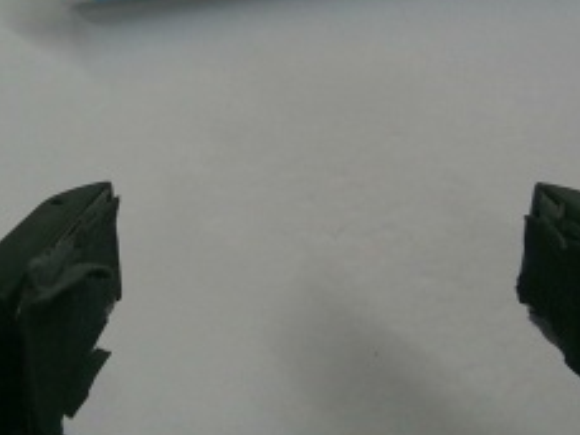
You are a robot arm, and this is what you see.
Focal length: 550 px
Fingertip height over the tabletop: 4.4 cm.
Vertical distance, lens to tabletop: 14.4 cm.
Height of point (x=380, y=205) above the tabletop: 0.0 cm.
